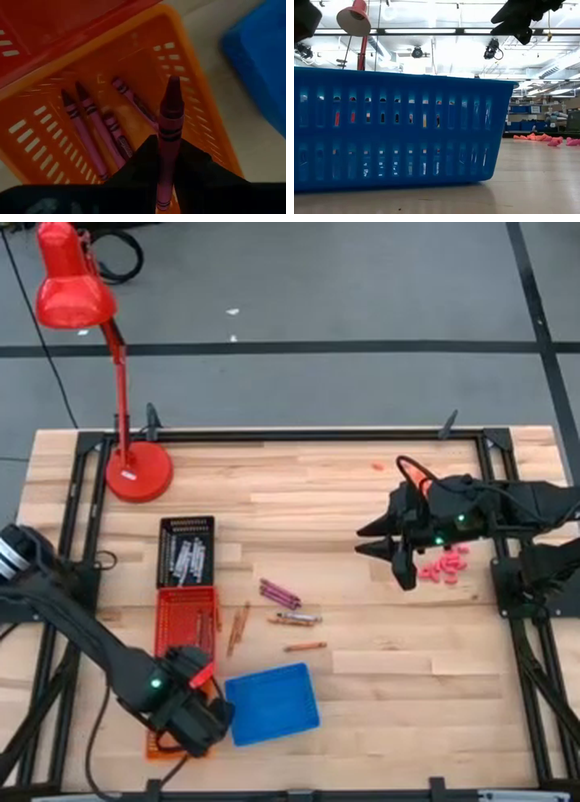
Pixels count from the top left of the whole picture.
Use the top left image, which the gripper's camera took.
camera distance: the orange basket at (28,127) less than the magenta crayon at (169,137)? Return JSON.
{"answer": false}
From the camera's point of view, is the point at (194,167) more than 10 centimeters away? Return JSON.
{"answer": false}
